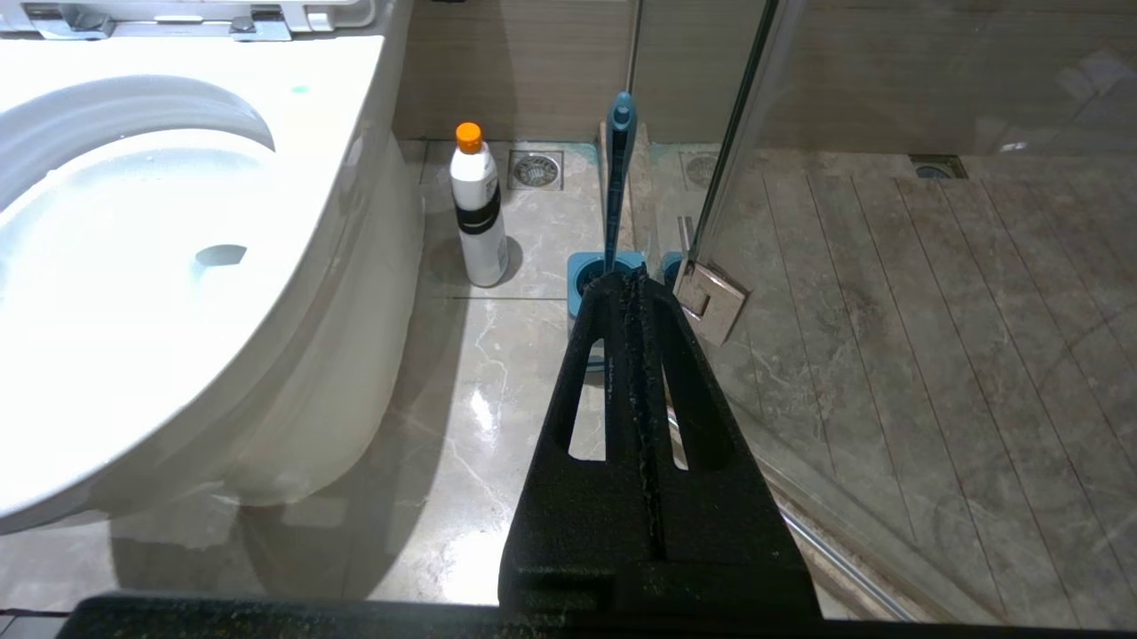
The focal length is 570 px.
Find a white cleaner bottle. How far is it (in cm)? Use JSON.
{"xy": [472, 162], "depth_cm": 68.1}
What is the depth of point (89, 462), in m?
0.32
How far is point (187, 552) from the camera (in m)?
0.67
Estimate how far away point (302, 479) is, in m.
0.66
